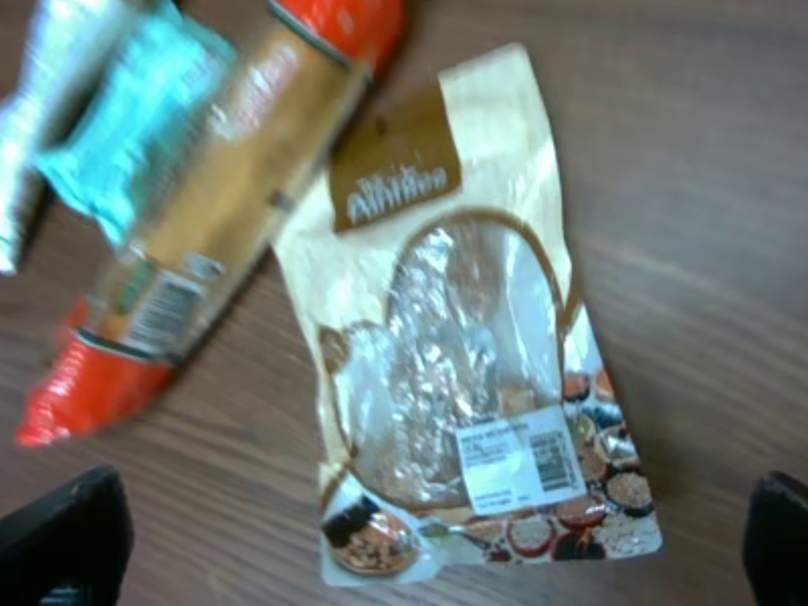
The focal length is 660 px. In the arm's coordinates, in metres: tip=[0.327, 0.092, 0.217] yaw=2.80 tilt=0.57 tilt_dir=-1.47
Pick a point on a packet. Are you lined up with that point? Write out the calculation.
Packet: at (483, 471)
Where the gripper would land: (558, 381)
Error right in the picture ≈ -0.032 m
Error up in the picture ≈ -0.039 m
Picture right, in the arm's axes = (cos(yaw), sin(yaw)) = (cos(2.80), sin(2.80)) = (-0.942, 0.335)
Picture up, in the arm's axes = (-sin(yaw), cos(yaw)) = (-0.335, -0.942)
Move = error right · picture right + error up · picture up = -0.032 · (-0.942, 0.335) + (-0.039) · (-0.335, -0.942) = (0.043, 0.026) m
Target = tip + move = (0.327, 0.092) + (0.043, 0.026) = (0.370, 0.118) m
Length of the move = √(0.043² + 0.026²) = 0.050 m
Lined up (within 0.02 m)? 0.050 ≥ 0.02, so no
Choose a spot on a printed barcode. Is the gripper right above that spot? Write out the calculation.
Printed barcode: at (546, 443)
Where the gripper would land: (558, 381)
Error right in the picture ≈ -0.005 m
Error up in the picture ≈ -0.026 m
Picture right, in the arm's axes = (cos(yaw), sin(yaw)) = (cos(2.80), sin(2.80)) = (-0.942, 0.335)
Picture up, in the arm's axes = (-sin(yaw), cos(yaw)) = (-0.335, -0.942)
Move = error right · picture right + error up · picture up = -0.005 · (-0.942, 0.335) + (-0.026) · (-0.335, -0.942) = (0.013, 0.023) m
Target = tip + move = (0.327, 0.092) + (0.013, 0.023) = (0.340, 0.115) m
Length of the move = √(0.013² + 0.023²) = 0.026 m
Lined up (within 0.02 m)? 0.026 ≥ 0.02, so no
